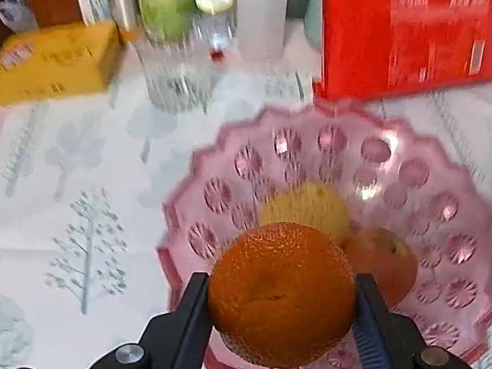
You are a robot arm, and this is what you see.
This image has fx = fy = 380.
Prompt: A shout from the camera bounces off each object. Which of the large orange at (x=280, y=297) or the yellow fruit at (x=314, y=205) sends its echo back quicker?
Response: The large orange.

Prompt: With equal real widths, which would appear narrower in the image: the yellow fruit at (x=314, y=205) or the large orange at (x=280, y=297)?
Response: The yellow fruit.

